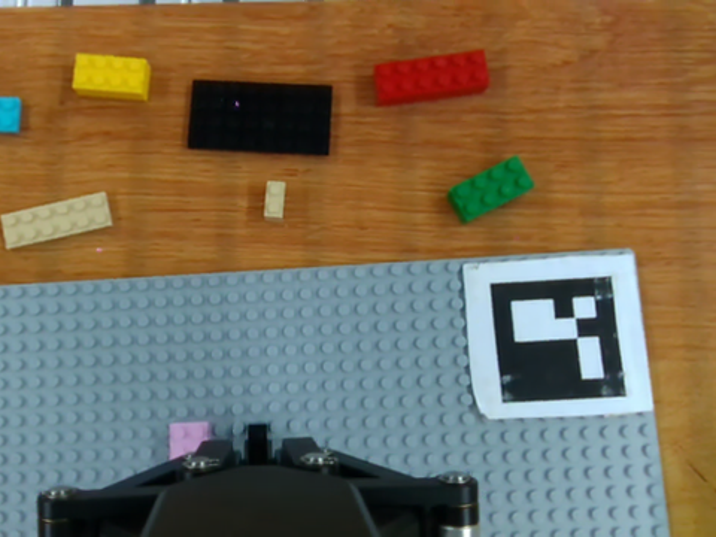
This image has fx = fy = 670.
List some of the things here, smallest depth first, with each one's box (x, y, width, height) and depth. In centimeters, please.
1. pink lego brick: [170, 422, 42, 37], 28.3 cm
2. black and white marker: [464, 252, 189, 167], 28.6 cm
3. green lego brick: [449, 157, 85, 65], 28.8 cm
4. small beige lego brick: [264, 180, 22, 41], 29.5 cm
5. red lego brick: [374, 51, 115, 55], 29.7 cm
6. small beige lego brick: [0, 192, 112, 57], 30.6 cm
7. yellow lego brick: [73, 54, 78, 47], 30.7 cm

